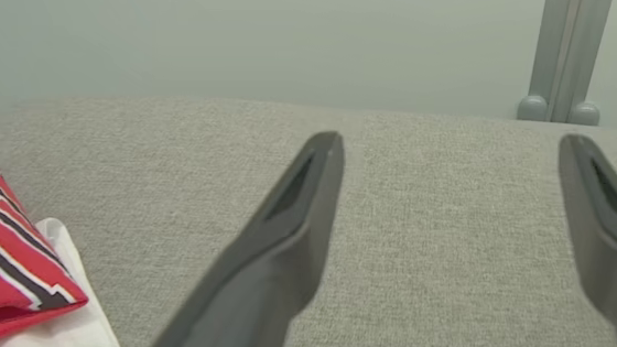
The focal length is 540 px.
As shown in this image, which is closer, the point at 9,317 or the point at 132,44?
the point at 9,317

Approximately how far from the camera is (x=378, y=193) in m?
0.308

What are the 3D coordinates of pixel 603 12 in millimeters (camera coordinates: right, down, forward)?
(351, -194, 576)

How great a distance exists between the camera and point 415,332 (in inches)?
9.04

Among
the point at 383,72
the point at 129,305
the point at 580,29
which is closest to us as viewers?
the point at 129,305

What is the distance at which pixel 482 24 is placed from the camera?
2.064 feet

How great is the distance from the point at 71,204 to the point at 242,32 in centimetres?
43.0

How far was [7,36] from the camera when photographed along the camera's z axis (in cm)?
77.5

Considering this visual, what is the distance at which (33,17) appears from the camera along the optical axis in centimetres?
75.2

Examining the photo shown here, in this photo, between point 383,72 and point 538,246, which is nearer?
point 538,246

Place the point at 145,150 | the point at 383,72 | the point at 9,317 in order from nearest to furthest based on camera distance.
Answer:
the point at 9,317, the point at 145,150, the point at 383,72

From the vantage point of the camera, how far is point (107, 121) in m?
0.408

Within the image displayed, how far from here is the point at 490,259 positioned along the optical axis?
257mm

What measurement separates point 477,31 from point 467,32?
0.50 inches

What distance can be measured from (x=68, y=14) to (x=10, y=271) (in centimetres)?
59.3

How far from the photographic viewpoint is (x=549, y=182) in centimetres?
30.8

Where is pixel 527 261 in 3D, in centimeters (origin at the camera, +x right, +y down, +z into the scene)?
(10.7, 4.4, 25.4)

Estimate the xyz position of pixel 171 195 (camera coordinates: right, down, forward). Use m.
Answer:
(-0.073, 0.011, 0.321)

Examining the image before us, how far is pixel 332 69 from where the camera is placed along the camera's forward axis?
709 millimetres

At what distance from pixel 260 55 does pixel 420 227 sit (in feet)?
1.601

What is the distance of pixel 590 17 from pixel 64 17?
66.1 cm

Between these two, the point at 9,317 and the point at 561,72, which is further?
the point at 561,72

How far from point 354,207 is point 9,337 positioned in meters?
0.156
